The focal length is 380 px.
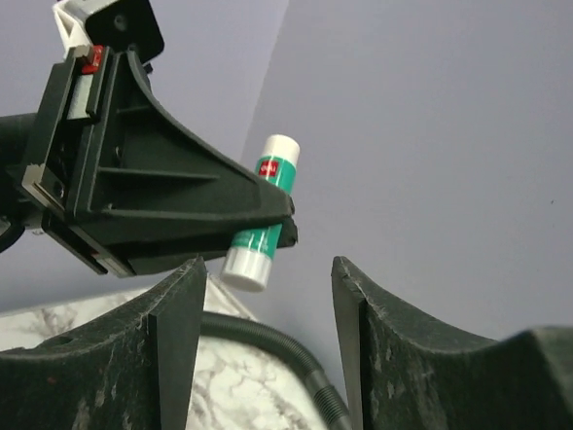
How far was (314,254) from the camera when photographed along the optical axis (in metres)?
0.756

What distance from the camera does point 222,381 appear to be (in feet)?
2.197

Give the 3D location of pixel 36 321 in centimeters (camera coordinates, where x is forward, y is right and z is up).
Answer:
(63.5, -42.4, -18.1)

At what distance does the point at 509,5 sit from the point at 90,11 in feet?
1.775

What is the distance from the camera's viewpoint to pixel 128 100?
0.614ft

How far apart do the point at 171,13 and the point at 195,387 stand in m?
0.620

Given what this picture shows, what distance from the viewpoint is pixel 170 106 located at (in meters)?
0.694

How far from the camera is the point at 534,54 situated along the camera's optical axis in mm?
497

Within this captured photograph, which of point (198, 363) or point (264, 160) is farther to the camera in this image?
point (198, 363)

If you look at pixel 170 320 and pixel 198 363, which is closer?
pixel 170 320

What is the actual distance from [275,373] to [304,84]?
56.6 cm

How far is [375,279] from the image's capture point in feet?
2.206

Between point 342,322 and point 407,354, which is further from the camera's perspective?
point 342,322

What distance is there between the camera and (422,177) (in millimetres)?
606

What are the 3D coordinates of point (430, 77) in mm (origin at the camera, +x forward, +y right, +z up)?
(588, 222, 212)

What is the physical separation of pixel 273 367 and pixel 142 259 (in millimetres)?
638

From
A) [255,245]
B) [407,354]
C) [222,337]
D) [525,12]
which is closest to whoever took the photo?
[407,354]

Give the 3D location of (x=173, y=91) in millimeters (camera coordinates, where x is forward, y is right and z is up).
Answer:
(684, -204, 222)

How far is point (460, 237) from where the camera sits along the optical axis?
57.4 cm

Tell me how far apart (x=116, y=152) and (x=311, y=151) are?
59.8 centimetres

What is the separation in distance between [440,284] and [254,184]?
518mm

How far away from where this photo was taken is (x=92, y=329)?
0.267 ft

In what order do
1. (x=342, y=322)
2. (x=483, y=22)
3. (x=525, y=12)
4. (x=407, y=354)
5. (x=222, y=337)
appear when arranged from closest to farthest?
(x=407, y=354) < (x=342, y=322) < (x=525, y=12) < (x=483, y=22) < (x=222, y=337)
